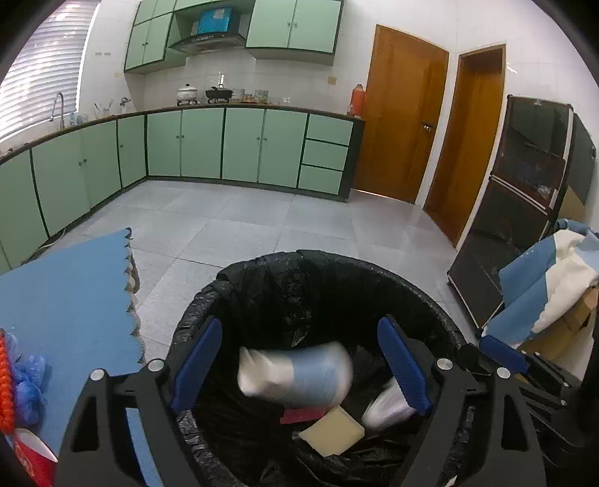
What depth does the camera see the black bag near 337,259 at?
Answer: ~32.4 cm
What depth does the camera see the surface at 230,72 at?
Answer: ~176.5 cm
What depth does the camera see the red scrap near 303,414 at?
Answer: ~33.0 cm
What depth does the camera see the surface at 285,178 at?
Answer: ~191.7 cm
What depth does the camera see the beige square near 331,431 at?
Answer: ~30.1 cm
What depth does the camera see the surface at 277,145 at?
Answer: ~175.7 cm
